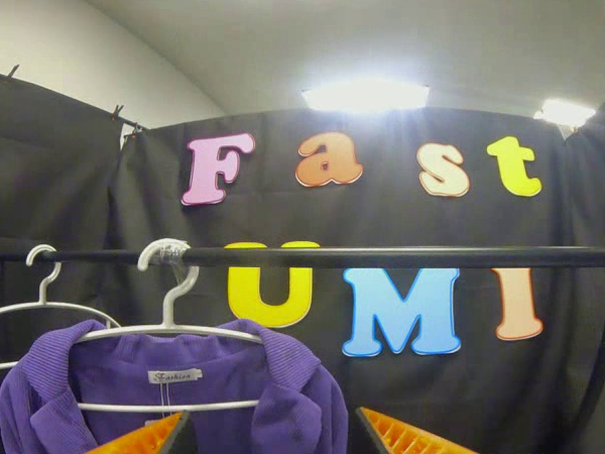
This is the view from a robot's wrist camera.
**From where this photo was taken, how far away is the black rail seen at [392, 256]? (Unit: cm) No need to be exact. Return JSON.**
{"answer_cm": 22}

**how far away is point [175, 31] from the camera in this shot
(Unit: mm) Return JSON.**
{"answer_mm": 1985}

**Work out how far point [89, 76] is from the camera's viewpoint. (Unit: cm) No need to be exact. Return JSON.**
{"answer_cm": 135}

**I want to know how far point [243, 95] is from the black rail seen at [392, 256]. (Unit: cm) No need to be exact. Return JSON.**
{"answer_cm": 336}

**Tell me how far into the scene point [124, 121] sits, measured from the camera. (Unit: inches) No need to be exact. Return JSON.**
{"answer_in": 54}

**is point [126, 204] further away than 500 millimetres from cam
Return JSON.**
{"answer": true}

